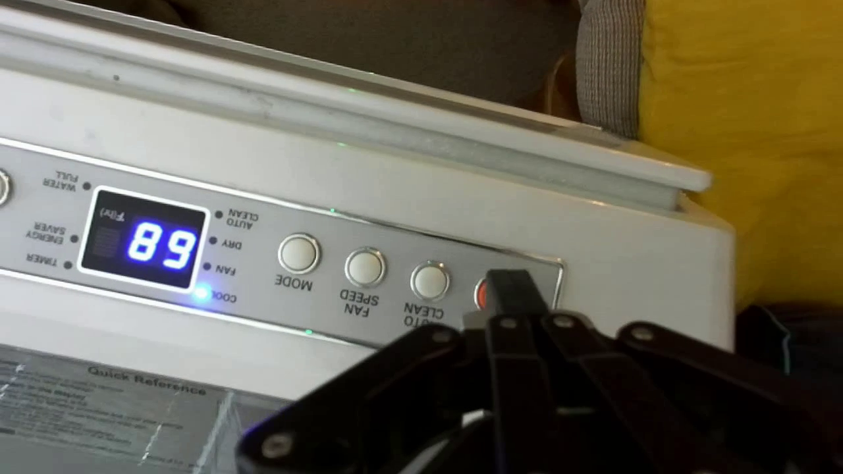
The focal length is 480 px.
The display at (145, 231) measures 4.3 cm across.
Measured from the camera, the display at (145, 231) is 18.4 cm away.
